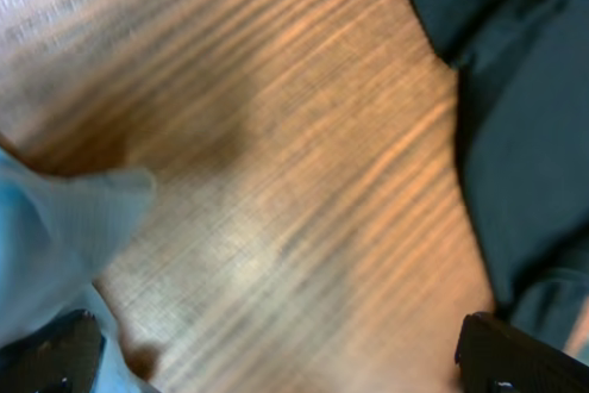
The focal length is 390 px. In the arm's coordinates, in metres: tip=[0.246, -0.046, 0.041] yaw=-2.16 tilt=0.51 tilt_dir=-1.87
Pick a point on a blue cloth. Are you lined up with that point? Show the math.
Blue cloth: at (13, 234)
Where the gripper would land: (213, 253)
Offset right in the image ~ -0.056 m
Offset up in the image ~ 0.021 m
Image right, in the arm's axes = (cos(yaw), sin(yaw)) = (cos(-2.16), sin(-2.16)) = (-0.556, -0.831)
Image up, in the arm's axes = (-sin(yaw), cos(yaw)) = (0.831, -0.556)
Move = offset right * image right + offset up * image up = -0.056 * (-0.556, -0.831) + 0.021 * (0.831, -0.556) = (0.049, 0.035) m
New position = tip + move = (0.246, -0.046) + (0.049, 0.035) = (0.295, -0.011) m
Distance to move = sqrt(0.049**2 + 0.035**2) = 0.060 m
Lined up (within 0.02 m)? 0.060 >= 0.02, so no
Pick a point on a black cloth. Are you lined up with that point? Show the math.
Black cloth: at (545, 110)
Where the gripper would land: (213, 253)
Offset right in the image ~ 0.178 m
Offset up in the image ~ 0.045 m
Image right, in the arm's axes = (cos(yaw), sin(yaw)) = (cos(-2.16), sin(-2.16)) = (-0.556, -0.831)
Image up, in the arm's axes = (-sin(yaw), cos(yaw)) = (0.831, -0.556)
Move = offset right * image right + offset up * image up = 0.178 * (-0.556, -0.831) + 0.045 * (0.831, -0.556) = (-0.062, -0.173) m
New position = tip + move = (0.246, -0.046) + (-0.062, -0.173) = (0.184, -0.219) m
Distance to move = sqrt((-0.062)**2 + (-0.173)**2) = 0.184 m
Lined up (within 0.02 m)? 0.184 >= 0.02, so no
